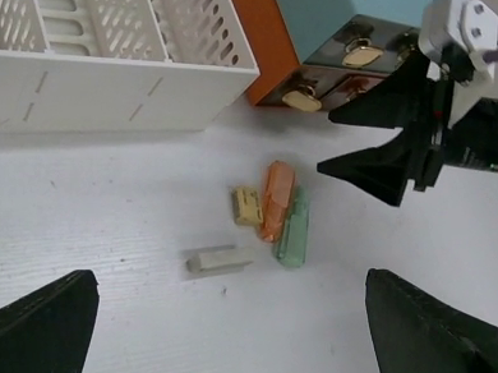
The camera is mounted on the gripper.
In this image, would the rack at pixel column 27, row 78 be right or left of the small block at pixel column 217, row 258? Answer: left
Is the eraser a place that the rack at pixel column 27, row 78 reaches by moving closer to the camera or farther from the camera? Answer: farther
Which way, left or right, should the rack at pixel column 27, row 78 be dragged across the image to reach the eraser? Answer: right
